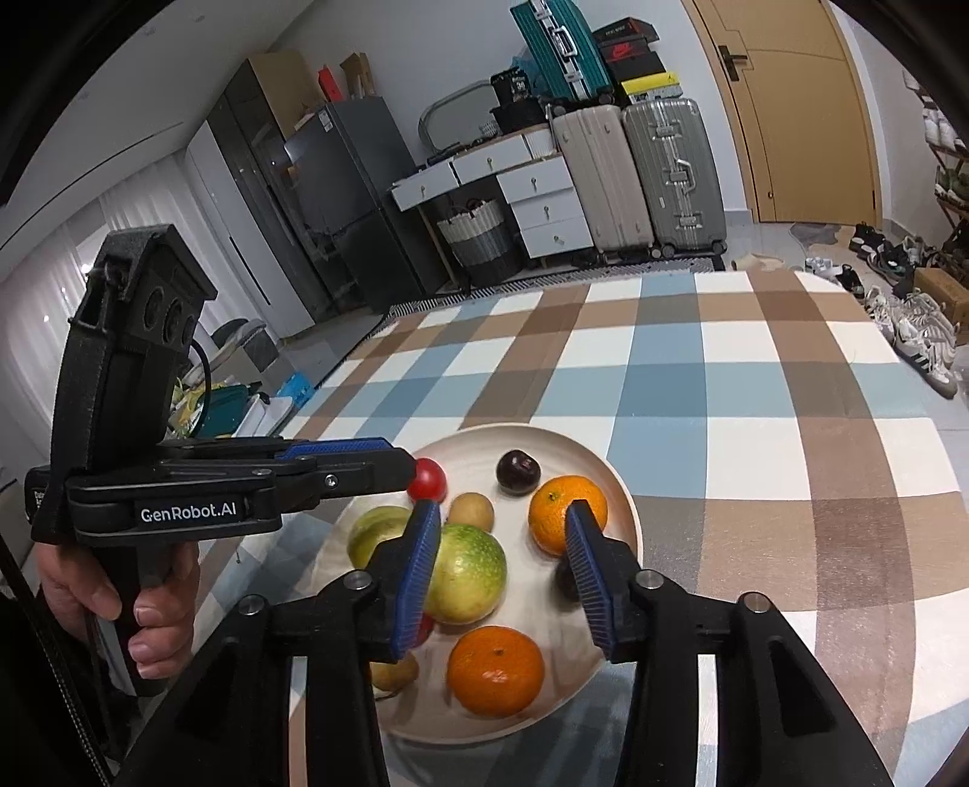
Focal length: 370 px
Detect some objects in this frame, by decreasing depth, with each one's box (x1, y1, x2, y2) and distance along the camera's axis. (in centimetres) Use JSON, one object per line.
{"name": "dark gray refrigerator", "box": [207, 61, 447, 323], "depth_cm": 181.1}
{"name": "laundry basket", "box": [438, 200, 523, 287], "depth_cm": 175.0}
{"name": "gray suitcase", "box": [553, 105, 655, 251], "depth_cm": 121.7}
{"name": "gray suitcase", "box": [623, 97, 727, 257], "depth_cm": 106.0}
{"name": "small brown fruit", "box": [446, 492, 495, 533], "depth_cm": 20.5}
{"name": "small brown fruit", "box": [370, 652, 419, 693], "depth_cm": 14.3}
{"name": "beige round plate", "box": [313, 424, 643, 745], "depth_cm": 13.3}

